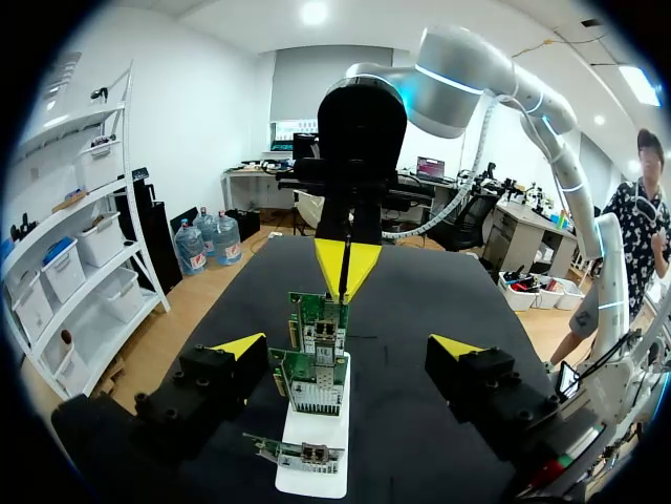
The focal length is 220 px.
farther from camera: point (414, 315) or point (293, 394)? point (414, 315)
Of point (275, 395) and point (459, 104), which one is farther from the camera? point (275, 395)
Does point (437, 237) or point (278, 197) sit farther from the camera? point (278, 197)
